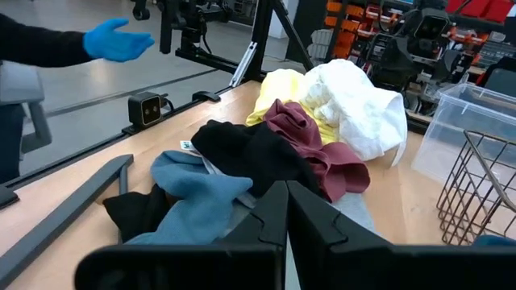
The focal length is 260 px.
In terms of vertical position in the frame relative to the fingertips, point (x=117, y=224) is further down.
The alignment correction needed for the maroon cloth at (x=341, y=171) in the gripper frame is 10.8 centimeters right and 11.0 centimeters down.
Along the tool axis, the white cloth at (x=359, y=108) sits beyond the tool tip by 36.2 centimeters.
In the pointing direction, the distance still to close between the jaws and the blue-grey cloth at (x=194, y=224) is 10.3 centimeters.
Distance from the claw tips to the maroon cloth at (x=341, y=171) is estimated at 28.7 centimeters.
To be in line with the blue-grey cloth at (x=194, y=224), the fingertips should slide 6.9 centimeters left.
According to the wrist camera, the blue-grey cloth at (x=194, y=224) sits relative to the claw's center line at 9.5 centimeters down.
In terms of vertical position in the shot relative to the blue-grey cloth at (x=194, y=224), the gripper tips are further up.
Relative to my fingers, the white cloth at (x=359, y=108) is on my right.
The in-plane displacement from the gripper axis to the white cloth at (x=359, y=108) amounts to 16.7 centimeters right and 4.3 centimeters down.
